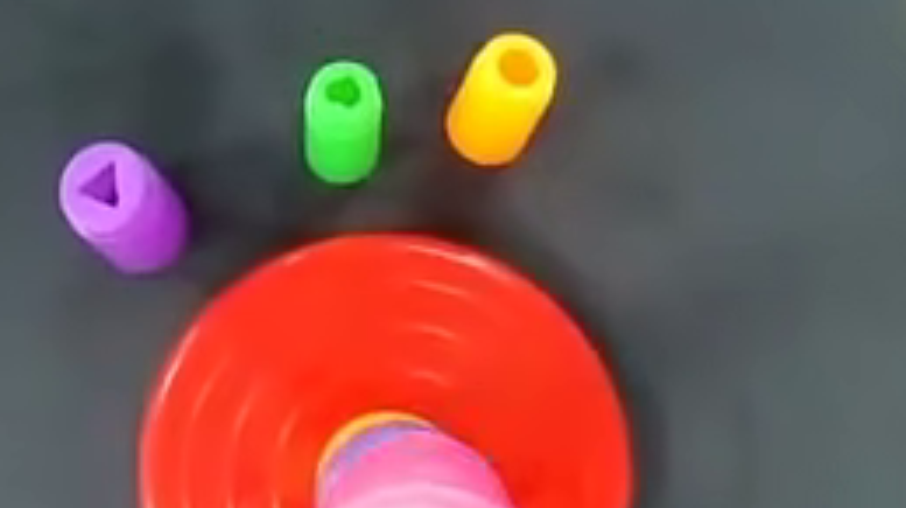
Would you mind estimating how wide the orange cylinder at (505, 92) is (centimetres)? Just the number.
2.8
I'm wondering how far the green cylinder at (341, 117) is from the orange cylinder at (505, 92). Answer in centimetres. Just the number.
5.3
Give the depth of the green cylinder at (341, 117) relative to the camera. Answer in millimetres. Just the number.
226
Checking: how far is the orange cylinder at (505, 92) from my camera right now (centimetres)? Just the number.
23.4
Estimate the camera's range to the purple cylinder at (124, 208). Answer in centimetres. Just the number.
21.2
